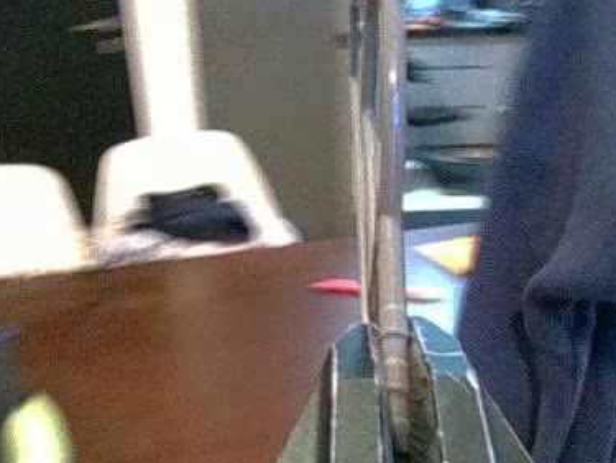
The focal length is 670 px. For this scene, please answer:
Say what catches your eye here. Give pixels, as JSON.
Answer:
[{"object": "hanger", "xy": [385, 114]}]

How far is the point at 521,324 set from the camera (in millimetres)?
131

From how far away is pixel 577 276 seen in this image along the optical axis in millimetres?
117

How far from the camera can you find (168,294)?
31.75 inches

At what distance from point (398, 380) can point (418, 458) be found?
1.5cm

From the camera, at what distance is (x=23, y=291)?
2.791ft

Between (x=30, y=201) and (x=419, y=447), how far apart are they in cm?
105.1

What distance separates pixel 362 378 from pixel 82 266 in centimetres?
88.0

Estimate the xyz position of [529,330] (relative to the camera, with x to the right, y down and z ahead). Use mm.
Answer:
(42, 19, 126)

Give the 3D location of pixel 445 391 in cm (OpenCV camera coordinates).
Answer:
(1.6, 1.9, 7.8)

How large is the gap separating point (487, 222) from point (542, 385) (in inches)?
1.38

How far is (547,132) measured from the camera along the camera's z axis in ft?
0.443

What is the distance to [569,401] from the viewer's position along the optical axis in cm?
12.4

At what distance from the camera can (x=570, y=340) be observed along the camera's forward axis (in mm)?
123

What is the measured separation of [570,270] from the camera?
118 millimetres
